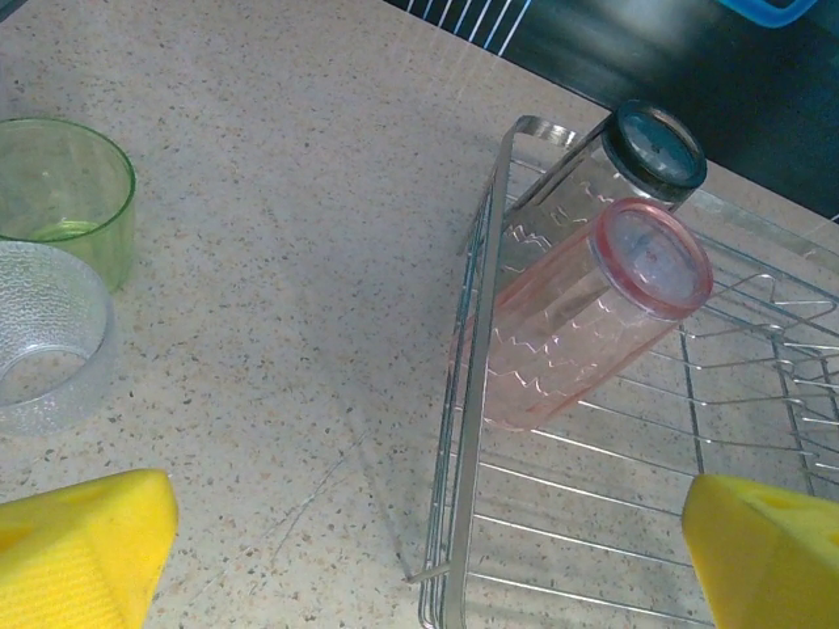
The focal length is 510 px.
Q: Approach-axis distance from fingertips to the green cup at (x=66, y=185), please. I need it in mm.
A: About 209 mm, forward only.
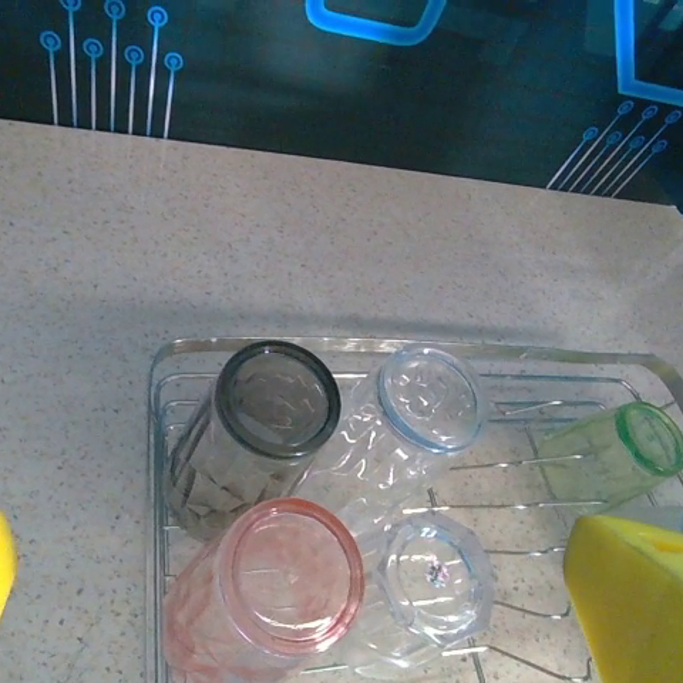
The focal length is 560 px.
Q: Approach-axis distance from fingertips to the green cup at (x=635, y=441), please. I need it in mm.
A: About 245 mm, forward only.
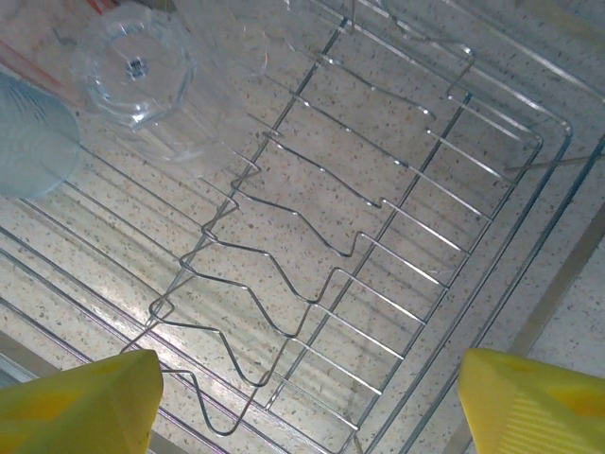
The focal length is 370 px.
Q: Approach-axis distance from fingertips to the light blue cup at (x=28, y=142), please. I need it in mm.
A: About 169 mm, forward only.
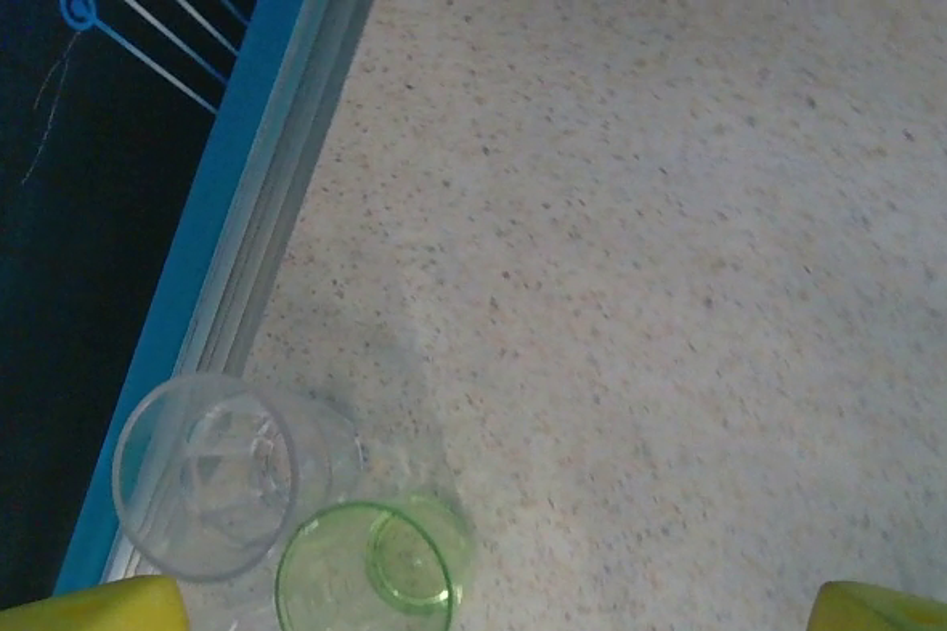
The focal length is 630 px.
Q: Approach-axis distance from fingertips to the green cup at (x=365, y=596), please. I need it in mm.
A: About 165 mm, forward only.
